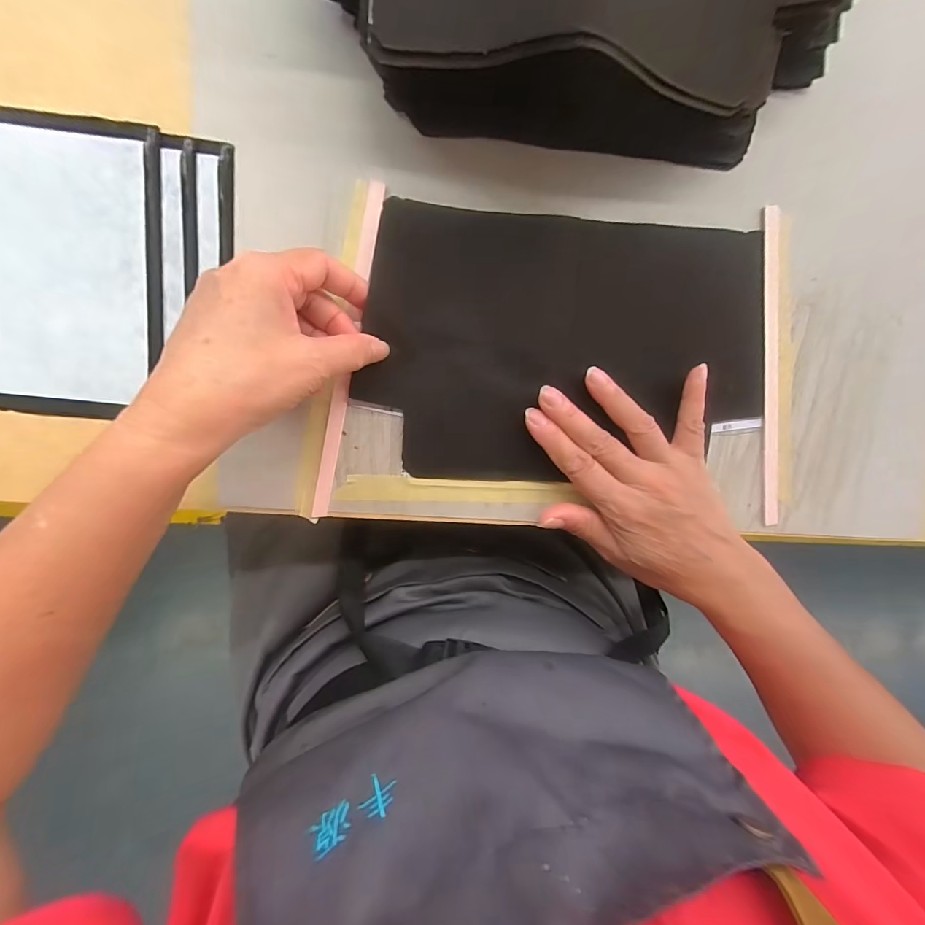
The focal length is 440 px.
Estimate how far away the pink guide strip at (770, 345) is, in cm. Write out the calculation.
Edge pixels: (770, 205), (770, 526)
Physical size ≈ 22.5 cm
Size in the image = 526 - 205 = 321 px
Distance from the camera = focal length × physical size / size in the image = 440 × 22.5 / 321 = 30.8 cm
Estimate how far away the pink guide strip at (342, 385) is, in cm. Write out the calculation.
Edge pixels: (370, 181), (311, 521)
Physical size ≈ 22.4 cm
Size in the image = √((370 - 311)² + (521 - 181)²) = 345 px
Distance from the camera = focal length × physical size / size in the image = 440 × 22.4 / 345 = 28.6 cm
